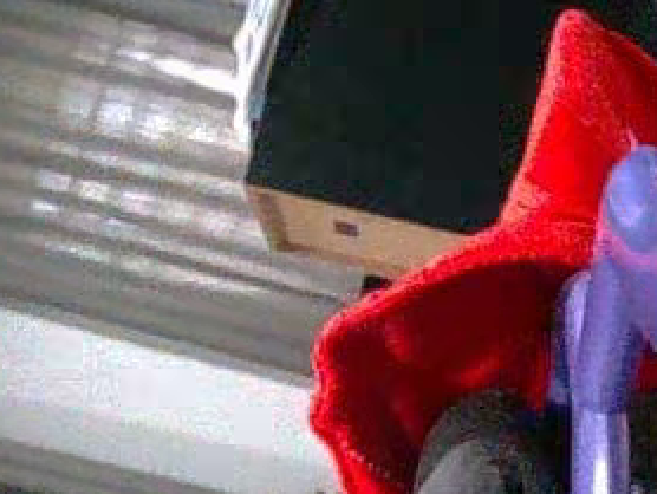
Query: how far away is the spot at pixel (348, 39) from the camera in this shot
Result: That's 0.905 m.
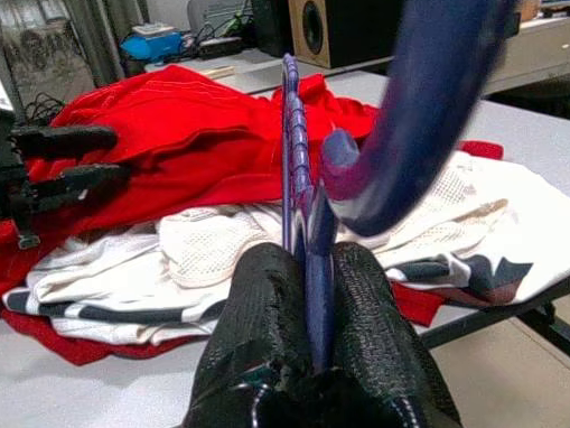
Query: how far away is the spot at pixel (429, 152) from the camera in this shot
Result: That's 0.050 m.
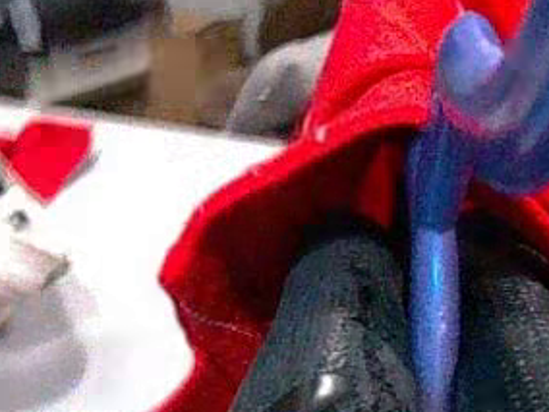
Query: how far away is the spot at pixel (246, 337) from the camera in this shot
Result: That's 0.096 m.
